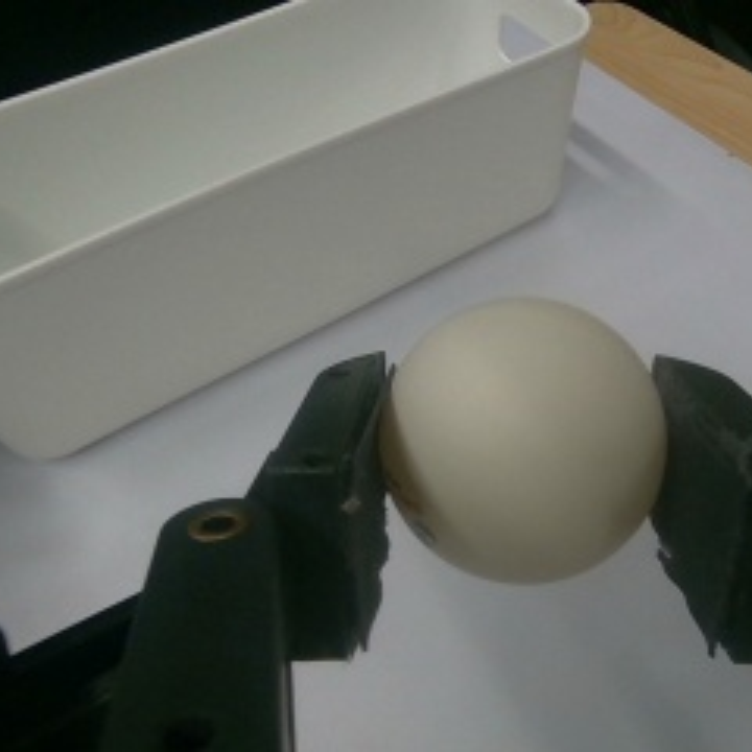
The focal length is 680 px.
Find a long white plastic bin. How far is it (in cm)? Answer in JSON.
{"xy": [158, 211], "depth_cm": 21.2}
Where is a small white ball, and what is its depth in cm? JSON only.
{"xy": [521, 440], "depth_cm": 7.2}
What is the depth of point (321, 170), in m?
0.24
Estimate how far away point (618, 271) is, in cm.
31.7
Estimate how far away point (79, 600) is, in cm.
23.9
